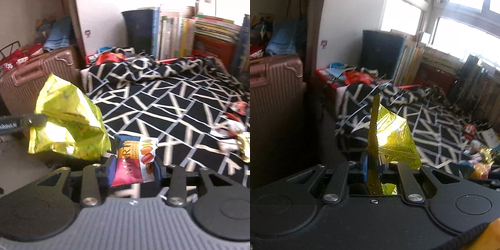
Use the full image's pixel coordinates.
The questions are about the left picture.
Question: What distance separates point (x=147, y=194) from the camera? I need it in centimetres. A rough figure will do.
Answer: 23 cm

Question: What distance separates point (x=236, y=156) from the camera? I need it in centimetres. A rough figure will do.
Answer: 24 cm

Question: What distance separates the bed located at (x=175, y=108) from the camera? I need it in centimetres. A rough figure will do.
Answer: 37 cm

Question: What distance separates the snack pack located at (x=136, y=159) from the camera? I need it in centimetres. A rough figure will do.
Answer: 14 cm

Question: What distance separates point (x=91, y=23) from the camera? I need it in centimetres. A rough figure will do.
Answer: 56 cm

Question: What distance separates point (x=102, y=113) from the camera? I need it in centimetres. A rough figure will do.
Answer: 39 cm

